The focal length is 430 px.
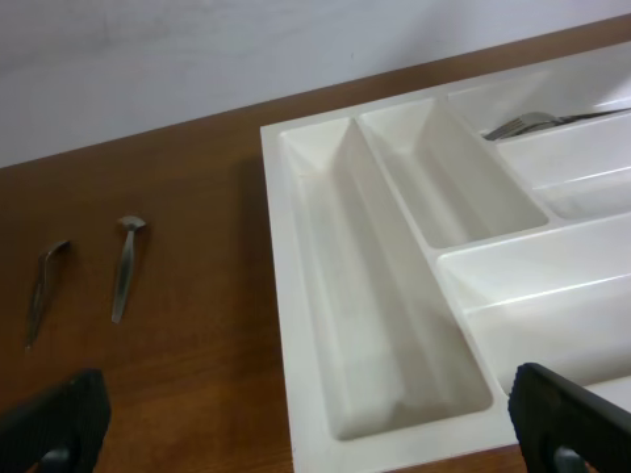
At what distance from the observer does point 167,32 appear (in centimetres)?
51.7

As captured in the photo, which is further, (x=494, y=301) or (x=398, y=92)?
(x=398, y=92)

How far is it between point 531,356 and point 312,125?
265mm

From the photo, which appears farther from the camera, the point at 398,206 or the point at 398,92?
the point at 398,92

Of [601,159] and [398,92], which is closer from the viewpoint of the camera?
[601,159]

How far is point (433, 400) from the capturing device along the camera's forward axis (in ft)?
0.779

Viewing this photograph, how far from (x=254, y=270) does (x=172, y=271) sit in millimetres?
73

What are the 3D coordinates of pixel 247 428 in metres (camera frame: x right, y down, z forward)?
(-0.039, 0.111, 0.244)

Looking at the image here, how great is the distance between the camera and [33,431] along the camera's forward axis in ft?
0.230

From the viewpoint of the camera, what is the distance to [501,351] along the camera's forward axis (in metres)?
0.251

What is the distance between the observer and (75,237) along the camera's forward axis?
1.383 feet

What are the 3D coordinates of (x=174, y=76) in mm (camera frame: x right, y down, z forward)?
(-182, -205, 547)

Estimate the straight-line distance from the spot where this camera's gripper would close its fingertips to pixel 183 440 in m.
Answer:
0.188

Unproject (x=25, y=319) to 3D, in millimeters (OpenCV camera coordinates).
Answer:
(-237, 68, 345)

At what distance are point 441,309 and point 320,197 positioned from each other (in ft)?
0.619

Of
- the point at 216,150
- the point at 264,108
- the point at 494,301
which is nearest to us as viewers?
the point at 494,301

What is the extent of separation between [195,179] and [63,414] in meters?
0.404

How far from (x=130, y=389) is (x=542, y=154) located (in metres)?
0.352

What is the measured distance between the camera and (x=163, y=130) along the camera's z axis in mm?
573

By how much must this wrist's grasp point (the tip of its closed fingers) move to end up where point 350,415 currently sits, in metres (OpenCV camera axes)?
(0.021, 0.067, 0.144)

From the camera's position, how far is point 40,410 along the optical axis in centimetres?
7.2

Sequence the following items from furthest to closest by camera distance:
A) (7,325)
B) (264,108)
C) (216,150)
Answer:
(264,108)
(216,150)
(7,325)

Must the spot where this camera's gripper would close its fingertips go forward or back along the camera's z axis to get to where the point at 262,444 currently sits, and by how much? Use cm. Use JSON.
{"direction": "forward", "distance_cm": 14.1}

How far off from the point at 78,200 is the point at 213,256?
0.722 ft

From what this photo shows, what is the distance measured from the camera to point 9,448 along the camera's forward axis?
6.5cm

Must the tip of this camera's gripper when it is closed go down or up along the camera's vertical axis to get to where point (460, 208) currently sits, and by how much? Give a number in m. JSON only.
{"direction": "up", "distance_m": 0.057}

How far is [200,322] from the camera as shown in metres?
0.310
